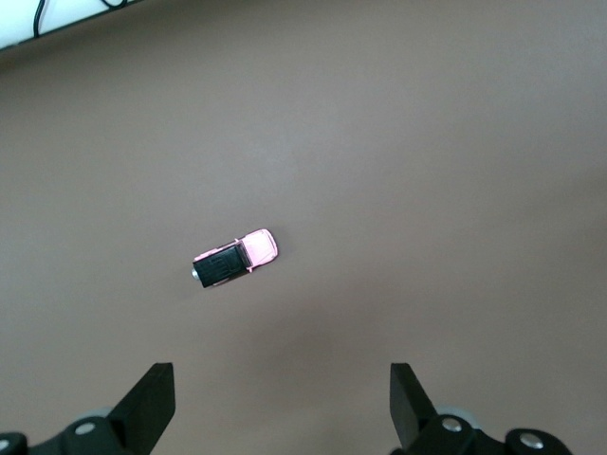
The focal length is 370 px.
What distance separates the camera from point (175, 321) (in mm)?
597

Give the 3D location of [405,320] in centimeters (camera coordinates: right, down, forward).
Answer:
(16.3, 14.7, 60.6)

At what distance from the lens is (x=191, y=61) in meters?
0.58

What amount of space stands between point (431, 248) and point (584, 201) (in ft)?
0.88

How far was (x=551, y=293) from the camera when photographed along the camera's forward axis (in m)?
0.61

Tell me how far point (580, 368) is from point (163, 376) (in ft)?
2.38

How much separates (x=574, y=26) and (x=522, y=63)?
101 millimetres

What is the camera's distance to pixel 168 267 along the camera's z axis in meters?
0.59

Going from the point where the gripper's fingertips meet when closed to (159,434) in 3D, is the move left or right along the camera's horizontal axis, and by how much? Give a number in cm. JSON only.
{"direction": "left", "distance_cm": 4.5}

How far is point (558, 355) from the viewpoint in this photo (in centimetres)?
61.5

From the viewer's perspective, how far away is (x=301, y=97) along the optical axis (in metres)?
0.58

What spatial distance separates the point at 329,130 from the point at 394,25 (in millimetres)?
197

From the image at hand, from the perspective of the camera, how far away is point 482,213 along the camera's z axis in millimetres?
601

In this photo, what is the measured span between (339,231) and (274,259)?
0.372ft

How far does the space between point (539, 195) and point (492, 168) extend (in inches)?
3.59

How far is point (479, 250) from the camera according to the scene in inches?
23.76

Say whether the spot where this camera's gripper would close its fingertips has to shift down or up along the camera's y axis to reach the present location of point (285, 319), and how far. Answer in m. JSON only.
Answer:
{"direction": "down", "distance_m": 0.082}

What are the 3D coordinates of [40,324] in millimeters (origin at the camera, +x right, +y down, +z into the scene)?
(-432, 151, 591)

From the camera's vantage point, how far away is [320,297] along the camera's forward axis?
60.1cm

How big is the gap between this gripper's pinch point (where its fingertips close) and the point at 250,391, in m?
0.49

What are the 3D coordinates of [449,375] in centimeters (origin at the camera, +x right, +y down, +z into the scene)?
(23.9, 24.2, 61.2)

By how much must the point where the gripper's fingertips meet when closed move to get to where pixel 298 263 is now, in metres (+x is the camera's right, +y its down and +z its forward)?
(-0.003, -0.011, 0.433)
